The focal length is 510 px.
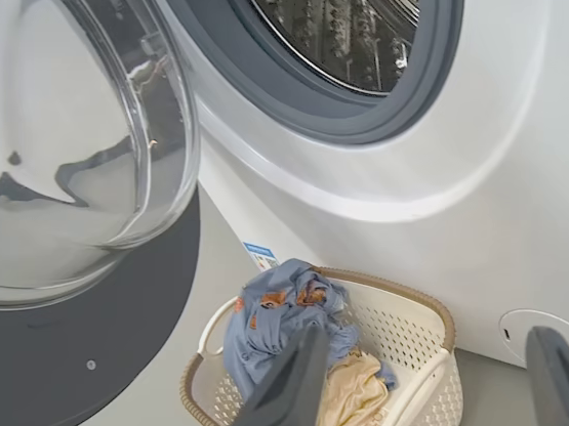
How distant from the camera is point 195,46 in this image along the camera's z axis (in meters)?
0.538

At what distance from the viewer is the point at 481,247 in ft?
1.343

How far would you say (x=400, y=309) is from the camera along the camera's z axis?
53.0cm

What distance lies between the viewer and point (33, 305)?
0.371m

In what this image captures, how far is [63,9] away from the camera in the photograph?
1.177 ft

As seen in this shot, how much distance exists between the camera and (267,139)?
0.564 meters

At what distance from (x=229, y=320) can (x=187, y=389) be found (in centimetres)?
8.5

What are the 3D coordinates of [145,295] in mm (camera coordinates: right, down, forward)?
(-114, 70, 460)

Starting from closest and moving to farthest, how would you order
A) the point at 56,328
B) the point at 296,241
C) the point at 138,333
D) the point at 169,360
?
the point at 56,328 < the point at 138,333 < the point at 296,241 < the point at 169,360

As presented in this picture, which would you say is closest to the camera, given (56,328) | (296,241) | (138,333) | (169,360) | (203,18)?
(56,328)

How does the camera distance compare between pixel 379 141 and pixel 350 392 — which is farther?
pixel 350 392

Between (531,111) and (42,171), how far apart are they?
0.979 ft

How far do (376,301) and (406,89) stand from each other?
0.870ft

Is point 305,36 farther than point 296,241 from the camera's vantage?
No

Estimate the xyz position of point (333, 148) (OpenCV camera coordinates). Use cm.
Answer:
(4.8, -6.2, 49.9)

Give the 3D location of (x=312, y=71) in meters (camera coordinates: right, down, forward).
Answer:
(0.031, -0.148, 0.549)

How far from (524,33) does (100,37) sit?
0.271 metres

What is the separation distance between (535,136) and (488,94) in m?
0.046

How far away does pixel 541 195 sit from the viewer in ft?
1.073

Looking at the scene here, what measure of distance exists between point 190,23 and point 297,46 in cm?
10.5

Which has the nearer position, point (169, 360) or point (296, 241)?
point (296, 241)

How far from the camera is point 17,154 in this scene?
0.333m

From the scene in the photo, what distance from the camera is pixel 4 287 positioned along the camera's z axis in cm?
35.0
